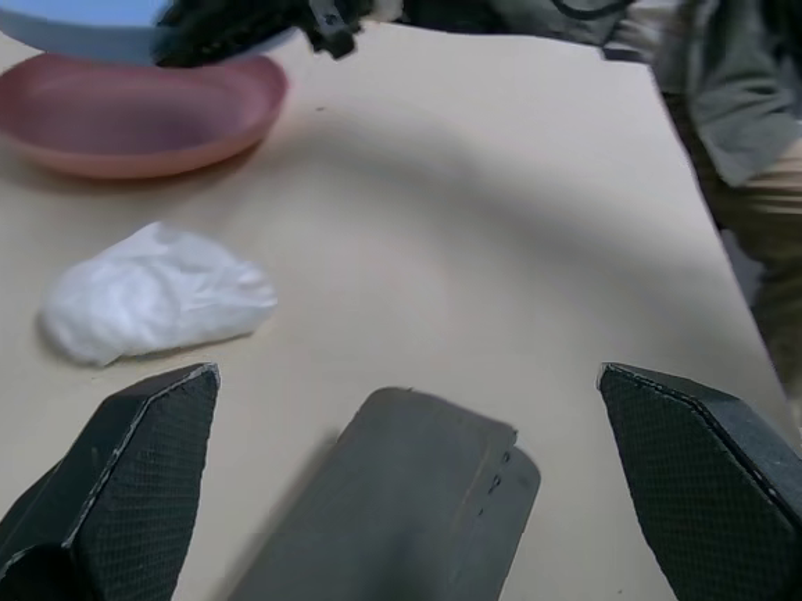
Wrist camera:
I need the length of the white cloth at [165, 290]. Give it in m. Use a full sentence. The true length of the white cloth at [165, 290], not its pixel size, is 0.093 m.
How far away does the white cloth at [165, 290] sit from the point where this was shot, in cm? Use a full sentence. Seen from the camera, the white cloth at [165, 290] lies at a depth of 22.8 cm.
